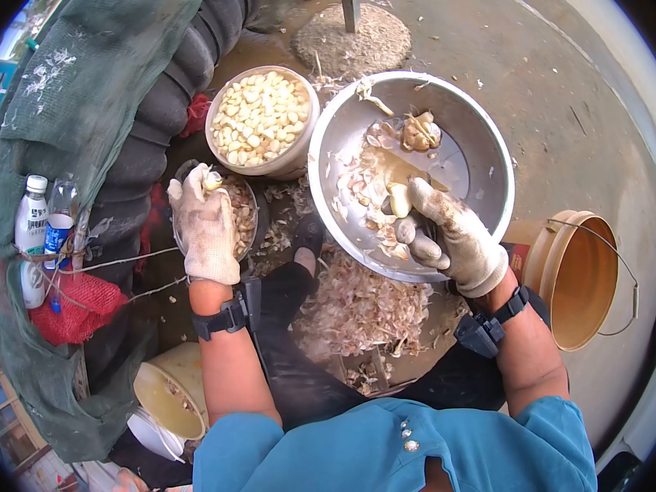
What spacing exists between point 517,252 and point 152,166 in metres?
0.885

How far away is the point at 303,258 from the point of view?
2.219 feet

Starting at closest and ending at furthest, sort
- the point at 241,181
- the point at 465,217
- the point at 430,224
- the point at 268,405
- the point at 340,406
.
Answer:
1. the point at 465,217
2. the point at 430,224
3. the point at 268,405
4. the point at 340,406
5. the point at 241,181

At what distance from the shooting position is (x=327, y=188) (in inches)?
14.18

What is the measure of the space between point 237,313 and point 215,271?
0.062 metres

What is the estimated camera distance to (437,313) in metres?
0.728

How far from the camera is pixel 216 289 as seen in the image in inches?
9.19

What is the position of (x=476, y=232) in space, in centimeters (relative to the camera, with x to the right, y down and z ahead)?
(14.2, -1.3, 21.1)

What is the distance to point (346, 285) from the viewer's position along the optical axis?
0.652 m

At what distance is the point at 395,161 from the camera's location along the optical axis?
0.414 meters

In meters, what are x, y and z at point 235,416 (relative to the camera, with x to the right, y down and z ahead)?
(-0.112, 0.208, 0.240)

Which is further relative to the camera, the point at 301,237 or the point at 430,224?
the point at 301,237

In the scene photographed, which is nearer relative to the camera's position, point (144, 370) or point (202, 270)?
point (202, 270)

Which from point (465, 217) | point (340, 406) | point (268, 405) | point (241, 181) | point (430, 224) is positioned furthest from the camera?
point (241, 181)

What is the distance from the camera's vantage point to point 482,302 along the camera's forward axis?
0.251 meters

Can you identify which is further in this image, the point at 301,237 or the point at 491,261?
the point at 301,237

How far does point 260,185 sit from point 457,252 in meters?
0.639

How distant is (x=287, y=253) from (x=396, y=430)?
589 mm

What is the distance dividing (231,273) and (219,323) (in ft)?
0.184

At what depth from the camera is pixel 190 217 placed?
23.2 centimetres

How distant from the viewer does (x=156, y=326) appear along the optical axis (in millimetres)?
809

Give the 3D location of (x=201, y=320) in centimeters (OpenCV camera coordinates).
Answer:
(-13.3, 7.9, 23.3)

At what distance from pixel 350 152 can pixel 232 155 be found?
0.270 m
